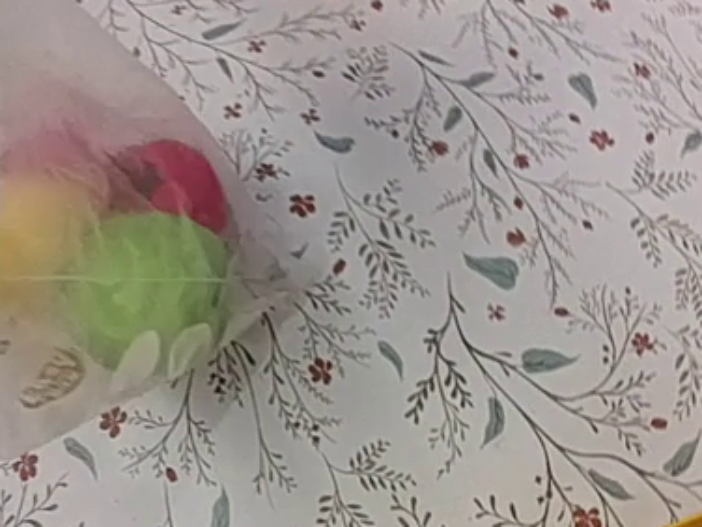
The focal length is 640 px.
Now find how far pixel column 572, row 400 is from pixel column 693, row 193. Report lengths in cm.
16.9 cm

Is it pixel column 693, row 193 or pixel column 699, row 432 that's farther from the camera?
pixel column 693, row 193

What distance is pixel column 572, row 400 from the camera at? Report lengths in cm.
32.3 cm

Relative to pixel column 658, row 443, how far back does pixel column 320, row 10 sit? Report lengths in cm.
15.4 cm

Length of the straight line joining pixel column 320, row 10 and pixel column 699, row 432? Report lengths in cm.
39.2 cm

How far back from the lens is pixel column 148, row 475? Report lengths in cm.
32.1 cm

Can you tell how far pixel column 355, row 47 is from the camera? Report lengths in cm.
44.2 cm

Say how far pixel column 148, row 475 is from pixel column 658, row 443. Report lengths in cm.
27.9 cm

